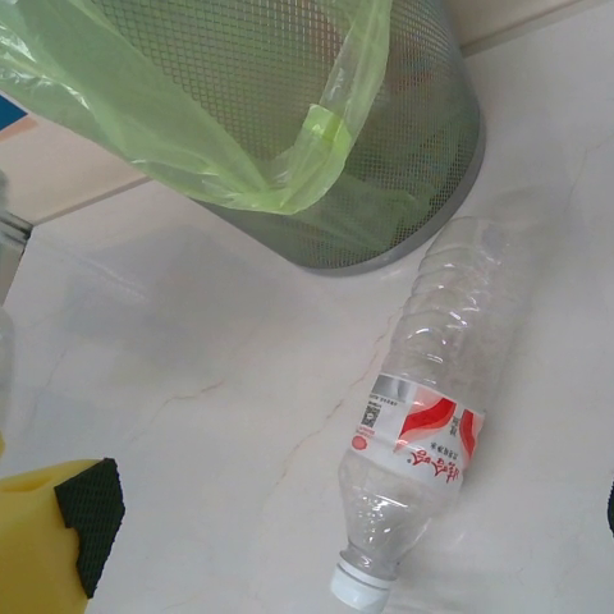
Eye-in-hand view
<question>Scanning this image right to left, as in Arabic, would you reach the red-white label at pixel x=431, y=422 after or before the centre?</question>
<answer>before</answer>
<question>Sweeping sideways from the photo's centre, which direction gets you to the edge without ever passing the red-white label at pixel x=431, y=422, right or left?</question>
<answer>left</answer>
